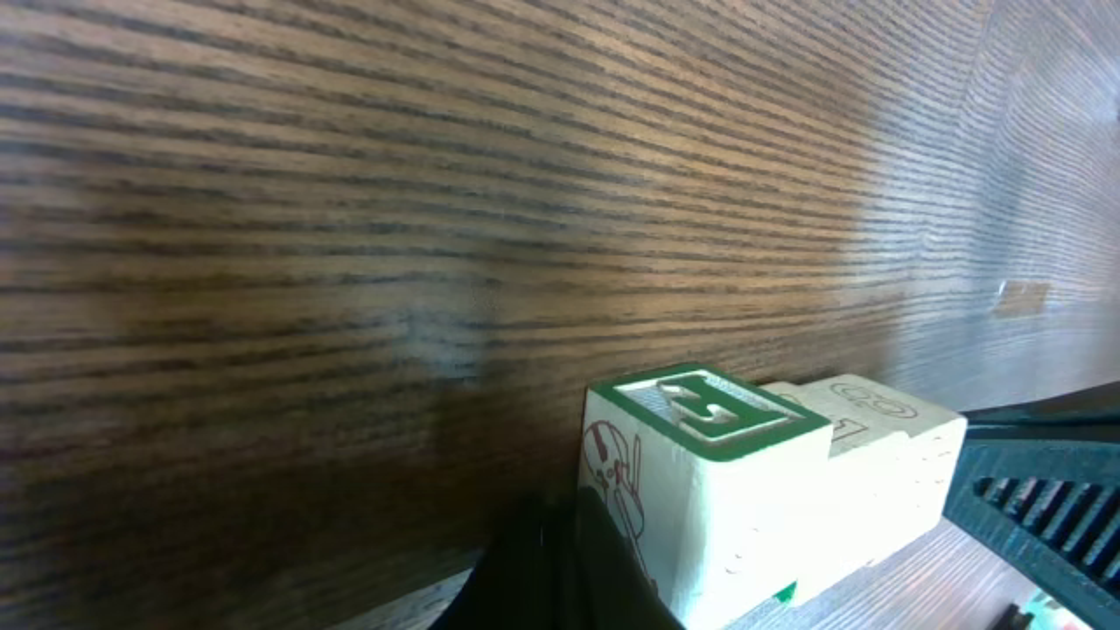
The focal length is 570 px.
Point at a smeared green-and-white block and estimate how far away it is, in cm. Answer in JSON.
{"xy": [706, 452], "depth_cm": 7.8}
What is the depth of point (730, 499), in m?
0.078
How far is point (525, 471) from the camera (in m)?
0.094
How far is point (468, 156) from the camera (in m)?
0.072
